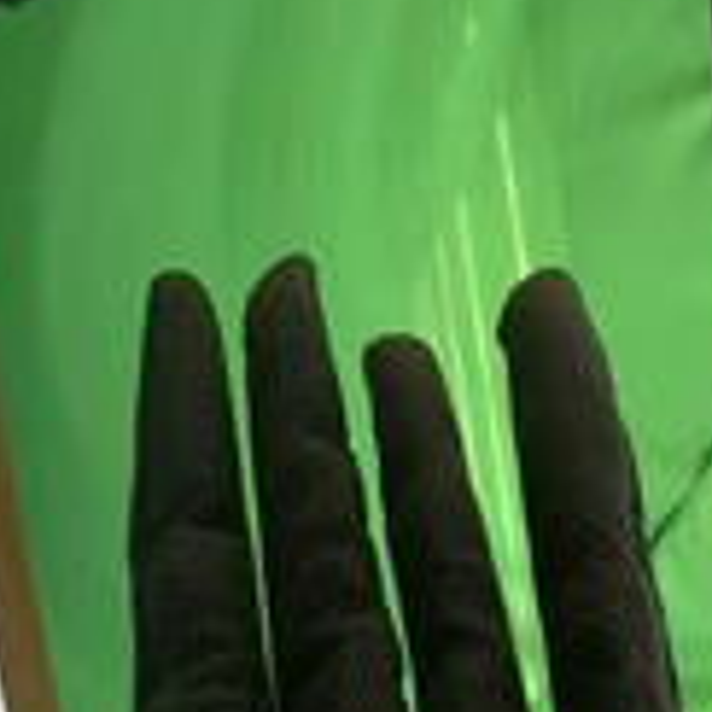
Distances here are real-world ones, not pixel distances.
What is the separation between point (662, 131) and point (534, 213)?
0.29m

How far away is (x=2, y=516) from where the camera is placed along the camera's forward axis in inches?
17.74

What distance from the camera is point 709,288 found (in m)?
1.36

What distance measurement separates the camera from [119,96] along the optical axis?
1300mm

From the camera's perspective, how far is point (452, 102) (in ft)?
4.46

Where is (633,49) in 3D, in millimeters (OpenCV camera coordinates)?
(581, -361, 1351)

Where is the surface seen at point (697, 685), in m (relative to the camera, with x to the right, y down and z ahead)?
(0.777, 0.420, 1.388)

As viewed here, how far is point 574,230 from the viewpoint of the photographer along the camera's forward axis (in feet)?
4.49

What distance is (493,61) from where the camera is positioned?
1.36 metres

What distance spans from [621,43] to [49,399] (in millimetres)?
1214

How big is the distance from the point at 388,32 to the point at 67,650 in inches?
37.17

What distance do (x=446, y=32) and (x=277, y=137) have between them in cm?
35.7

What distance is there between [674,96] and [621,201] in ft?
0.54

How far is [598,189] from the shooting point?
136.3cm

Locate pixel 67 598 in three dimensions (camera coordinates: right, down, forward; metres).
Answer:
(-0.572, 0.276, 1.377)

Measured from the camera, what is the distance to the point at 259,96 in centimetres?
133.7

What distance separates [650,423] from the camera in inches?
54.00

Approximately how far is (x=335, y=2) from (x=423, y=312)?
37.8 cm
